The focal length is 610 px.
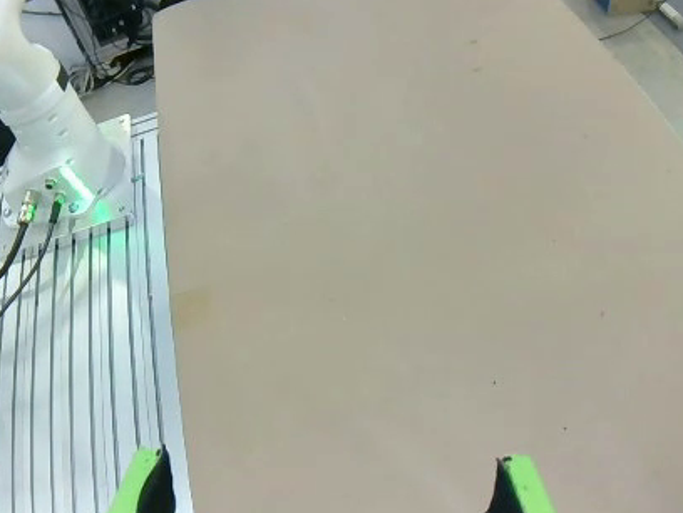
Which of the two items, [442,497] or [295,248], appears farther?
[295,248]

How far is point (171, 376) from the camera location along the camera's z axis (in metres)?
0.698

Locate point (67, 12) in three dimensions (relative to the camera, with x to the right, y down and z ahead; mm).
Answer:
(-1072, -986, 2081)

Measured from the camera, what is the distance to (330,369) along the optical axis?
0.525 metres

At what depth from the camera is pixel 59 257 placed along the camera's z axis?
2.720 ft

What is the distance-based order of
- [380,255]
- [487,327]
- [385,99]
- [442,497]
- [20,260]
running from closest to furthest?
[442,497]
[487,327]
[380,255]
[385,99]
[20,260]

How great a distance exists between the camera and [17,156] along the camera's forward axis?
818 mm

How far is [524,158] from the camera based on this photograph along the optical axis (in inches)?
24.79

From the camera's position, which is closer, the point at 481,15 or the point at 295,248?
the point at 295,248

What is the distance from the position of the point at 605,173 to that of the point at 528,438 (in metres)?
0.305

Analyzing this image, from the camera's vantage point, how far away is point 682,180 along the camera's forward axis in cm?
58.5

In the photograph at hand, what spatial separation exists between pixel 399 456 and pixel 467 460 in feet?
0.186

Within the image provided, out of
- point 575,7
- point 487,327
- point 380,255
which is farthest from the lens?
point 575,7

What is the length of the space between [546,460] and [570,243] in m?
0.216

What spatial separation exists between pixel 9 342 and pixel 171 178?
352 millimetres

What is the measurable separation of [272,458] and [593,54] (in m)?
0.629

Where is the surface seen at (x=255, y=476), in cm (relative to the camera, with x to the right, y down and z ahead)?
(-7.1, 18.5, 47.7)

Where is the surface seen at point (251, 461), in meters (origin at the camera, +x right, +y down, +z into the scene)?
(-0.074, 0.174, 0.484)

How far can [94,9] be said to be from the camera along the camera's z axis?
7.410 ft

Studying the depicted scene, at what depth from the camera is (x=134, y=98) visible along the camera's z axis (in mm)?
2187

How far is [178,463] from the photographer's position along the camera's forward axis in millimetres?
633

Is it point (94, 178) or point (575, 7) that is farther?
point (575, 7)

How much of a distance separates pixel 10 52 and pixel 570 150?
2.200 ft
